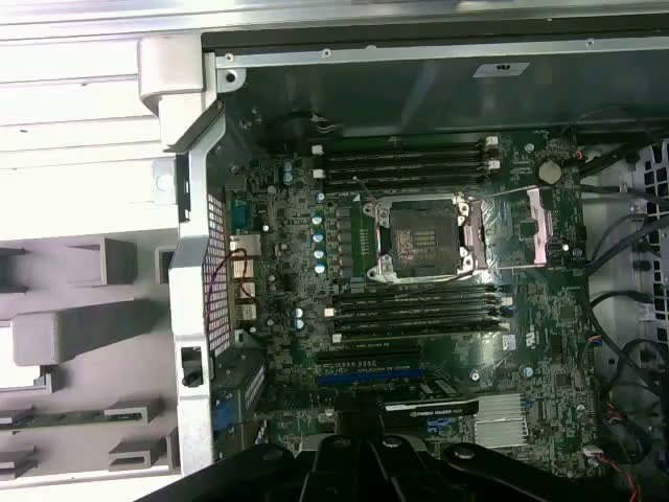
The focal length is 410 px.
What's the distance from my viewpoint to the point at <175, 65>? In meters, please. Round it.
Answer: about 0.21 m
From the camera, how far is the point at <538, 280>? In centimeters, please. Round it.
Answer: about 36 cm
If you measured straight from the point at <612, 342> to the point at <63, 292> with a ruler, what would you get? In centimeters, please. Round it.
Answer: about 48 cm
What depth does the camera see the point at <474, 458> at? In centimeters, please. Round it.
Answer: about 11 cm
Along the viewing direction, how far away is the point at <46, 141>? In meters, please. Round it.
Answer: about 0.37 m
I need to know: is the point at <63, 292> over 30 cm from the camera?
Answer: yes
